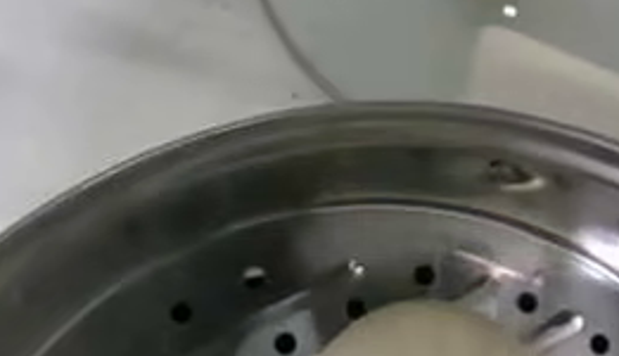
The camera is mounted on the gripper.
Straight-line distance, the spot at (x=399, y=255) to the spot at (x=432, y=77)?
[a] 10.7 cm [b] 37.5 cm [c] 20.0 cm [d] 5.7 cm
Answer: [c]
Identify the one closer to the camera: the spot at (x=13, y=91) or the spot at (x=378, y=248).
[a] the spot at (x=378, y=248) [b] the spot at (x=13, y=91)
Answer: [a]
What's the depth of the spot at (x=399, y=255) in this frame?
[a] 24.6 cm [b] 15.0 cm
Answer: [a]
